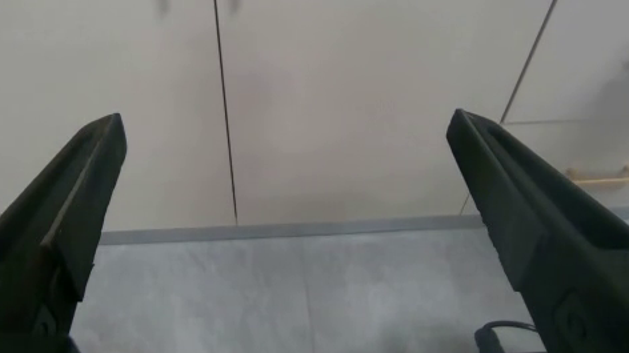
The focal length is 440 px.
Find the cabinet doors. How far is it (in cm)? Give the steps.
Location: (365, 61)
Edges: (225, 61), (523, 61)
Size in pixels = 523 - 225 = 298 px
Real size ≈ 40.1 cm
Depth = focal length × real size / size in pixels = 440 × 40.1 / 298 = 59.2 cm
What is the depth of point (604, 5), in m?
0.535
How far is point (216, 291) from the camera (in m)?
0.822
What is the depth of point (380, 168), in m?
0.723
